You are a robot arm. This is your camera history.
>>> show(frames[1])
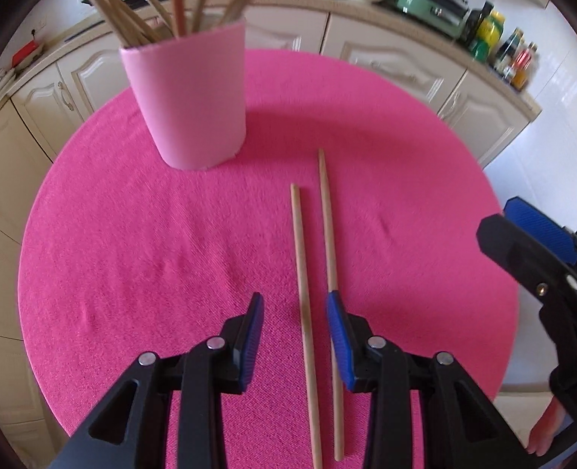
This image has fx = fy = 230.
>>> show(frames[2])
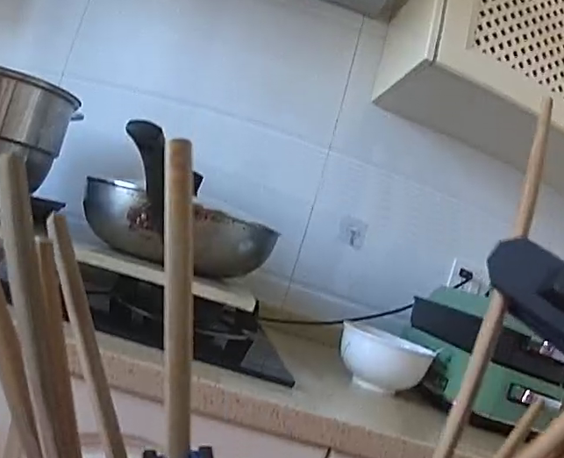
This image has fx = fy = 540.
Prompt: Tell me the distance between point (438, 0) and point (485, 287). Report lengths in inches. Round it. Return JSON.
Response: {"value_in": 26}

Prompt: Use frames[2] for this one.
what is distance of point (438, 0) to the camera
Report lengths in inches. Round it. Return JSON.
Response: {"value_in": 34}

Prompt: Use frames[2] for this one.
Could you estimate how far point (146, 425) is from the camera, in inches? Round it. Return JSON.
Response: {"value_in": 21}

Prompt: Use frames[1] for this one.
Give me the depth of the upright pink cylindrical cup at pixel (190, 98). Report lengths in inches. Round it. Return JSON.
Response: {"value_in": 4}

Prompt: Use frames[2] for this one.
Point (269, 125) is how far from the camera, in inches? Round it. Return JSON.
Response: {"value_in": 45}

